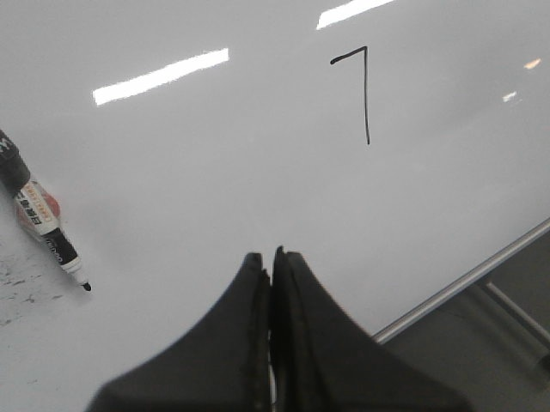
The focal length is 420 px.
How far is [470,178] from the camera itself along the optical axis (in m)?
0.518

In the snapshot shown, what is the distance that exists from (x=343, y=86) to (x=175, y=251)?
0.232m

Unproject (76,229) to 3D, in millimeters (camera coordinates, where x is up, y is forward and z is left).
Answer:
(-35, 348, 163)

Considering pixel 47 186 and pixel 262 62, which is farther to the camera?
pixel 262 62

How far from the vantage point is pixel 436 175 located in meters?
0.498

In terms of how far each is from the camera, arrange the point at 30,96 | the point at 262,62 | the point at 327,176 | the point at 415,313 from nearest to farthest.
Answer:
the point at 30,96 < the point at 262,62 < the point at 327,176 < the point at 415,313

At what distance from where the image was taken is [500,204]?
1.789 ft

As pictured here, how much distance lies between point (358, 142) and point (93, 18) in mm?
272

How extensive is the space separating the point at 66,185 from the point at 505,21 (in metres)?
0.509

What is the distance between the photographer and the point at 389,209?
1.568ft

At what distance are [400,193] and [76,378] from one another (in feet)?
1.213

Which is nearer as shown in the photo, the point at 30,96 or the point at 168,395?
the point at 168,395

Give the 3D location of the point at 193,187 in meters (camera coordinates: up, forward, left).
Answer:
(-0.001, 0.383, 0.075)

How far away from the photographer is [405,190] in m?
0.483

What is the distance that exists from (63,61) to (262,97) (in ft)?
0.547

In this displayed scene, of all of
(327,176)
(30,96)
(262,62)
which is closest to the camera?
(30,96)

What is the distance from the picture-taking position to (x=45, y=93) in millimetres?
322

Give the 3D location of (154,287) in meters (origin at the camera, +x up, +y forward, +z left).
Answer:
(-0.091, 0.383, 0.110)

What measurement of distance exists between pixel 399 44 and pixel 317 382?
0.445 metres

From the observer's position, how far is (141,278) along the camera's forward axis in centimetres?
37.7

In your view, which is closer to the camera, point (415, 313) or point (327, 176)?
point (327, 176)

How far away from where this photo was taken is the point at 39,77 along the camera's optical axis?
1.047 feet

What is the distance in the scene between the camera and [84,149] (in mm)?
341
